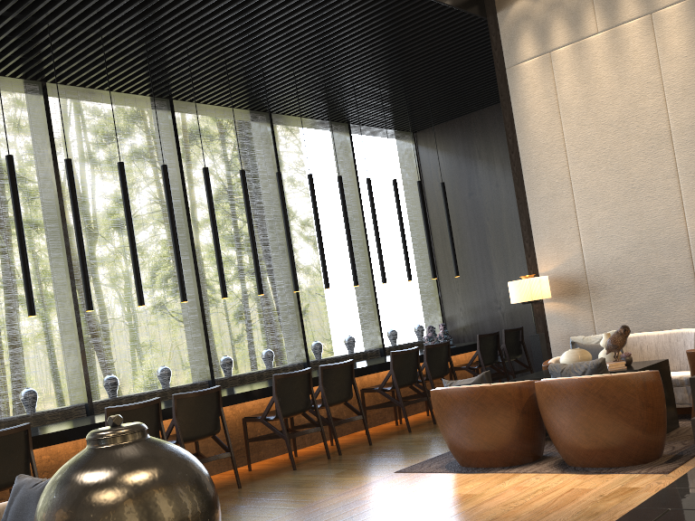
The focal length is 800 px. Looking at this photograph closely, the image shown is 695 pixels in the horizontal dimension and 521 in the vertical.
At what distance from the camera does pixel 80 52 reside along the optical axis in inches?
287

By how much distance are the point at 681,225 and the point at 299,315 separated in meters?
4.70

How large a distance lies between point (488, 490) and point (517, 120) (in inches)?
165

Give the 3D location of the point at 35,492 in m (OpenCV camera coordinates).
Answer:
(-1.28, 0.95, 3.24)

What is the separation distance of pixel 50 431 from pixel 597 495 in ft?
12.6

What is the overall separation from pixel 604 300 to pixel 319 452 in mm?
2993

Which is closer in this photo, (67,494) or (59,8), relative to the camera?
(67,494)

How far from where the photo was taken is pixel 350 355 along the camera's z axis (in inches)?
416

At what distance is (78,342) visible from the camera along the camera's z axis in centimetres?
768

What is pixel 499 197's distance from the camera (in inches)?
451

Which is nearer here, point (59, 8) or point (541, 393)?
point (541, 393)

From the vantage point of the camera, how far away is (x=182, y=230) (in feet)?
29.2

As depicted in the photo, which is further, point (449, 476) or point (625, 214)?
point (625, 214)

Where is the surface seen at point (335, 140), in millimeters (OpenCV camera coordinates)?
(-172, -1682, 11414)

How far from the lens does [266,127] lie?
10.2m

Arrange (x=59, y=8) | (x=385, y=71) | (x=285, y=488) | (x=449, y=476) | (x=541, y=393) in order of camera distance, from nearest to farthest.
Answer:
1. (x=541, y=393)
2. (x=449, y=476)
3. (x=285, y=488)
4. (x=59, y=8)
5. (x=385, y=71)

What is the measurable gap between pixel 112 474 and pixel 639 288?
6564mm

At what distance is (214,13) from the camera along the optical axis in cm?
699

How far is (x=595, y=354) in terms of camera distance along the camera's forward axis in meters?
6.76

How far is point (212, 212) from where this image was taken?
25.1 ft

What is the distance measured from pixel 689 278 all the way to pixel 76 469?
6479 millimetres

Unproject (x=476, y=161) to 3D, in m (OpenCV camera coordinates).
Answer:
(1.86, -1.43, 11.69)

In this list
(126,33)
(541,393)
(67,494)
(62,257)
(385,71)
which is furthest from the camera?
(385,71)
